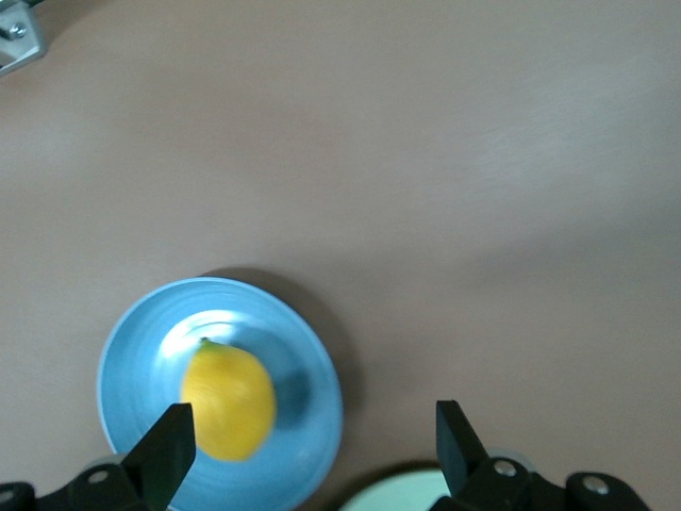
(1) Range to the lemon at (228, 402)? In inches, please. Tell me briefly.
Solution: Roughly 11 inches from the viewpoint.
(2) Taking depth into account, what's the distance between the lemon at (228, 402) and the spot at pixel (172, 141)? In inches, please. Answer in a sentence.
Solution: The distance is about 8 inches.
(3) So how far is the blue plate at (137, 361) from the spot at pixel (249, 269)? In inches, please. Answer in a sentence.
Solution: My estimate is 4 inches.
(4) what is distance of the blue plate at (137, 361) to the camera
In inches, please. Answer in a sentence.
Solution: The depth is 13 inches.
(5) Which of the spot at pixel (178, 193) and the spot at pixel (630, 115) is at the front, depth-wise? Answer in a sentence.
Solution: The closer one is the spot at pixel (630, 115).
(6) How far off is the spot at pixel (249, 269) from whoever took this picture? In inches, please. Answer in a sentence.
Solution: Its depth is about 12 inches.
